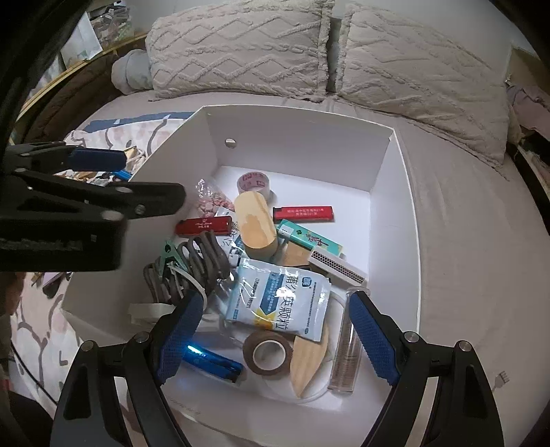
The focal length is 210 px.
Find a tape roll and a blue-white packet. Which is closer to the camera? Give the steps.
Tape roll: at (266, 351), depth ≈ 16.8 cm
Blue-white packet: at (270, 297), depth ≈ 19.3 cm
Comparison: 16.8 < 19.3
Answer: tape roll
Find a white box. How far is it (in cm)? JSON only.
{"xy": [344, 163], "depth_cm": 27.3}
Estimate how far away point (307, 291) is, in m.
0.192
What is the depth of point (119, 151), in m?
0.131
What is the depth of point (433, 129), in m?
0.454
